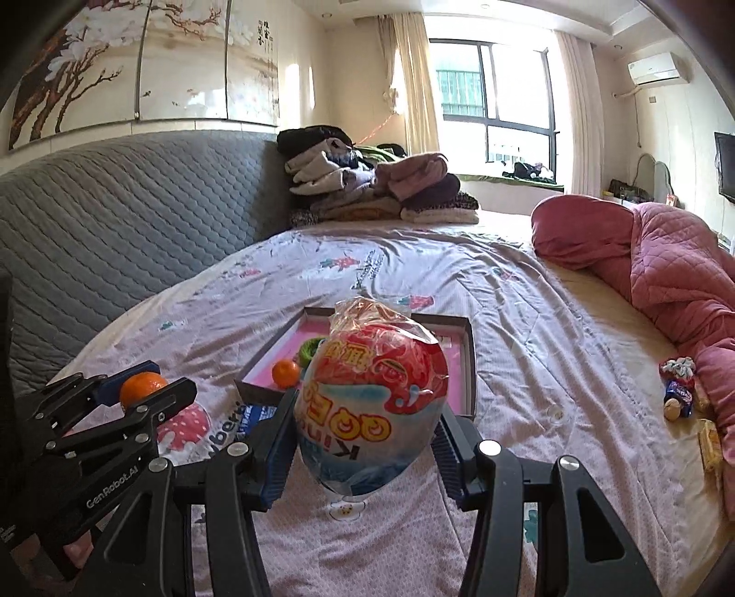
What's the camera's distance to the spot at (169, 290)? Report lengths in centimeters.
The z-distance from the camera to the spot at (169, 290) is 73.0 centimeters.
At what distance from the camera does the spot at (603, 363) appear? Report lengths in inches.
The depth of the spot at (603, 363) is 13.1 inches.
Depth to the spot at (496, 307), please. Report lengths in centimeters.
The estimated depth of the spot at (496, 307) from the camera is 52.6 centimeters.
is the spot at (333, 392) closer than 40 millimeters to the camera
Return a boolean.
False
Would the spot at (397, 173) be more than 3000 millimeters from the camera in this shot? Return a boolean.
False
